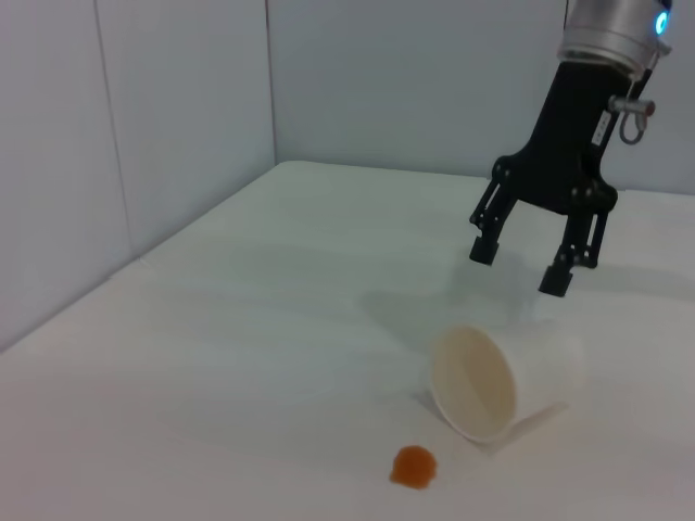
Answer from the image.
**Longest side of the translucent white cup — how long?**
close to 11 cm

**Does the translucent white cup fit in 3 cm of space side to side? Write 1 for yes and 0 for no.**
0

